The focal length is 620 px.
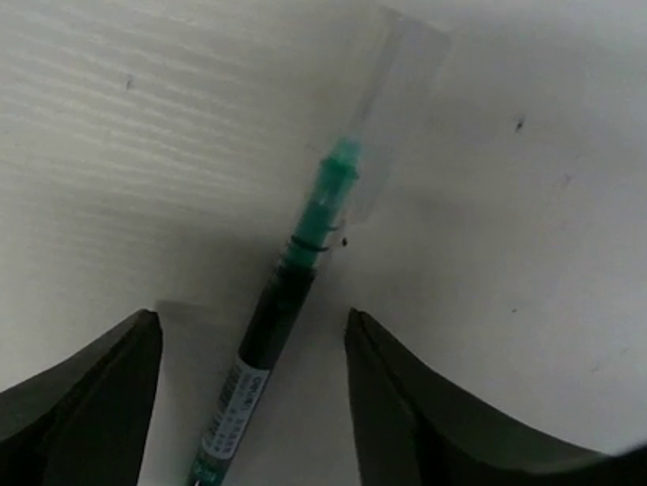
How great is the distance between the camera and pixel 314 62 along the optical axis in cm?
12.6

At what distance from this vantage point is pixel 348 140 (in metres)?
0.132

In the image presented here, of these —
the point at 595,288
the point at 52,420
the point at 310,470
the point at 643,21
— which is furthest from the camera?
the point at 310,470

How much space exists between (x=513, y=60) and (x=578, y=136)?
0.021m

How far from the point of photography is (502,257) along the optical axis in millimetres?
142

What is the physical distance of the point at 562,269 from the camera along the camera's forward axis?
143 millimetres

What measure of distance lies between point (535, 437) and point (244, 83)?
8.7 cm

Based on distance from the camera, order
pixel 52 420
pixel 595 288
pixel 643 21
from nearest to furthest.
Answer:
pixel 52 420 → pixel 643 21 → pixel 595 288

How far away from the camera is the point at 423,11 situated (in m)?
0.123

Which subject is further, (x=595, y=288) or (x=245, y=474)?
(x=245, y=474)

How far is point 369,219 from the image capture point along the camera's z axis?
0.139 m

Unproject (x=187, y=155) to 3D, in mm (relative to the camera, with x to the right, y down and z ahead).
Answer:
(-30, -19, 134)

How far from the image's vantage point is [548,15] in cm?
12.3

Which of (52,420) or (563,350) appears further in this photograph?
(563,350)

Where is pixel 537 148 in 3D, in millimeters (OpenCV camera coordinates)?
(44, -20, 133)

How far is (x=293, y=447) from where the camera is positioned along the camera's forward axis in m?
0.164

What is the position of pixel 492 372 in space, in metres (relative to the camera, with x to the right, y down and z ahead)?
(0.041, 0.032, 0.154)

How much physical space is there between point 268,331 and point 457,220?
0.049 metres

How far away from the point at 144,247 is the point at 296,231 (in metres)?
0.036

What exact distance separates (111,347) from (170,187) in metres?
0.040

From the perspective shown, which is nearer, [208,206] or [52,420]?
[52,420]

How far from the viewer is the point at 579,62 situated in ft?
0.414
